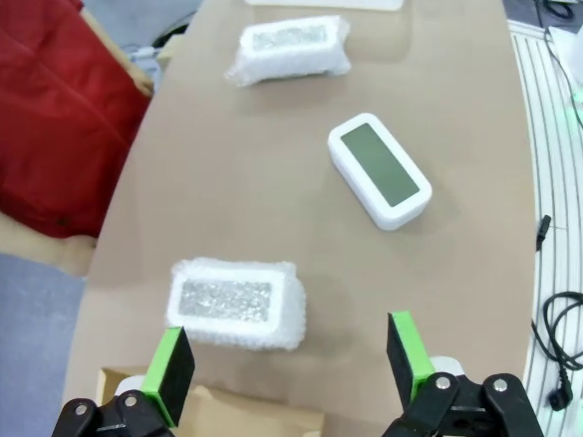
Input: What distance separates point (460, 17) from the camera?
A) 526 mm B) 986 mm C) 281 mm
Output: A)
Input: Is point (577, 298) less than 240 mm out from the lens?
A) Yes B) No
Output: B)
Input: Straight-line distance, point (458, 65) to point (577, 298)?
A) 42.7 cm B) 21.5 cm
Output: A)
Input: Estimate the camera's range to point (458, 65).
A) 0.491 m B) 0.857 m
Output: A)
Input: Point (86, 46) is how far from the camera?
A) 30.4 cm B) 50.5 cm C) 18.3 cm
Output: B)
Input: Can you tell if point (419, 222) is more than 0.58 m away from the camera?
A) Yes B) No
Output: B)
